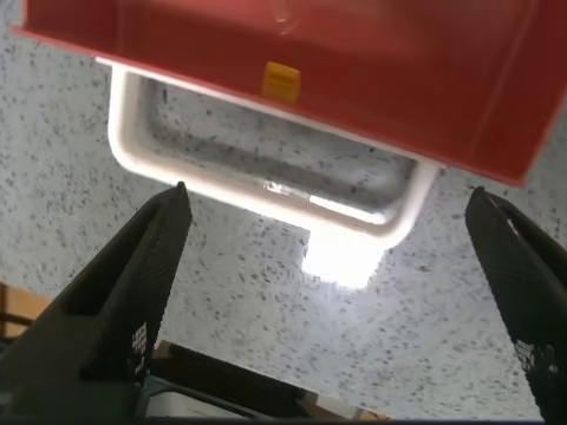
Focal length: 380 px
sensor-to-point at column 408, row 103 distance: 7 in.
the point at column 538, row 338 or the handle at column 219, row 188 in front: The point at column 538, row 338.
direct distance the point at column 538, row 338–the point at column 484, row 31: 6 in.
more distant of the point at column 484, row 31 / the point at column 424, row 392: The point at column 424, row 392.
sensor-to-point at column 243, row 193 distance: 7 in.
the point at column 241, row 175 z distance from camera: 8 in.
Distance (the point at column 408, row 103, the handle at column 219, row 188): 4 in.
